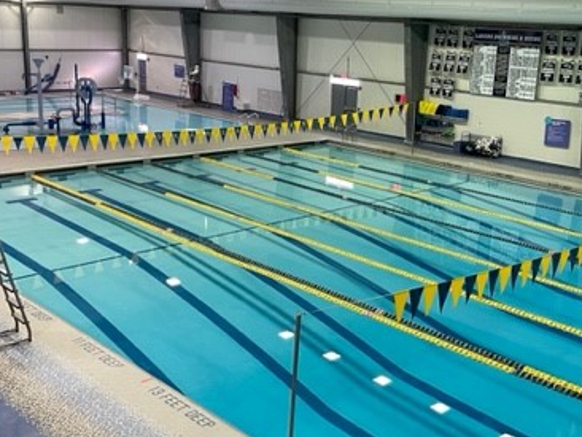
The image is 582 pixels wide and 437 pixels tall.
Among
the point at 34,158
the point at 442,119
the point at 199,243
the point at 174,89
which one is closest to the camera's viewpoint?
the point at 199,243

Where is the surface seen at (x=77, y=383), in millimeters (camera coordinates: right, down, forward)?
(-1978, 1534, 6715)

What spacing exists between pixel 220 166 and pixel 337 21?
820 centimetres

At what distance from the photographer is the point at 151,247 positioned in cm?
1204

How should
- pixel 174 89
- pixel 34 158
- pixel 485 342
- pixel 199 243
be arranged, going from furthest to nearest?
pixel 174 89, pixel 34 158, pixel 199 243, pixel 485 342

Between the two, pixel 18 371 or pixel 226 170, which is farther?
pixel 226 170

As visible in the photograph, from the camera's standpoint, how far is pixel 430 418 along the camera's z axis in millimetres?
7125

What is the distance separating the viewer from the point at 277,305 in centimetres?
976

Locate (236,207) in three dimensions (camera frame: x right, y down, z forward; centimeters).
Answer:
(-111, -23, 1462)

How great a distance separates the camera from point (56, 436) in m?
5.89

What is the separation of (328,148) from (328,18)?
5264 millimetres

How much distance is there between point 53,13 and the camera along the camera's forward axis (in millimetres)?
32329

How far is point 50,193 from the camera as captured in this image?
15.3 meters

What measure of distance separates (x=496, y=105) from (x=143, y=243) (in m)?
11.8

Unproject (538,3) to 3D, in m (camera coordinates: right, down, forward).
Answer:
(5.63, -4.89, 15.78)

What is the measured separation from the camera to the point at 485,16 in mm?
16608

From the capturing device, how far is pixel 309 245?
40.5 feet

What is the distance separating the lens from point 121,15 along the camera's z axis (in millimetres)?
34366

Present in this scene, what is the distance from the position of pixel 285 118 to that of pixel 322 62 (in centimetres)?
257

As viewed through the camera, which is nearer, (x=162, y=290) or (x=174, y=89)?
(x=162, y=290)

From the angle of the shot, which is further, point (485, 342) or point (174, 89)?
point (174, 89)

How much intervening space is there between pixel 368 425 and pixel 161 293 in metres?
4.17

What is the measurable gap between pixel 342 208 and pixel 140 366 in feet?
24.9
